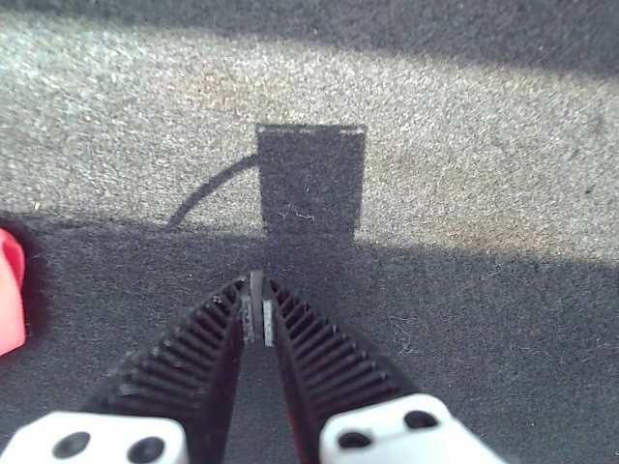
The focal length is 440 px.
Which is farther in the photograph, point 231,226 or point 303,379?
point 231,226

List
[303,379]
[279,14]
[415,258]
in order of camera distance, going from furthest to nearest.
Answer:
1. [415,258]
2. [279,14]
3. [303,379]

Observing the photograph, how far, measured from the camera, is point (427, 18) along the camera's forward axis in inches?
5.45

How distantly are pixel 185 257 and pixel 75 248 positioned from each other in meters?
0.042

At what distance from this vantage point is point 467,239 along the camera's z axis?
0.182m

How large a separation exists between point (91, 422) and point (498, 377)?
213mm

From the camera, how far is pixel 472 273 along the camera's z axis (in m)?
0.192

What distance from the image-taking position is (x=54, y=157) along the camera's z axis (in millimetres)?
153

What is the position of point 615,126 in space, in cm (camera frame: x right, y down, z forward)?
(11.5, -3.6, 15.9)

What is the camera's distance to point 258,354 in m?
0.203

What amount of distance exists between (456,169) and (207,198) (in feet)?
0.308

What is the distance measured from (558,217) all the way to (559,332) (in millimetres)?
70

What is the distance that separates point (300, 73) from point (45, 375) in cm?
17.5

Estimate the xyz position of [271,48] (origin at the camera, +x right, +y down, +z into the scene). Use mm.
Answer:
(-9, -56, 139)

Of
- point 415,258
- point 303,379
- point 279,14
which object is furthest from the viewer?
point 415,258

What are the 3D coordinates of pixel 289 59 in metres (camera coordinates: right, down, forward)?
(-0.003, -0.053, 0.141)

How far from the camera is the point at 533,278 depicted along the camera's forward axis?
0.647ft

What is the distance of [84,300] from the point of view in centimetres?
18.3

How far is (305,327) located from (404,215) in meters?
0.081

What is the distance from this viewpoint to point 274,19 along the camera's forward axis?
5.31 inches

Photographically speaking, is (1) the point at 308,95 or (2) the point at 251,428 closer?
(1) the point at 308,95

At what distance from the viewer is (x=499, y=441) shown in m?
0.256

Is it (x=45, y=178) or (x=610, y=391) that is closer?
(x=45, y=178)
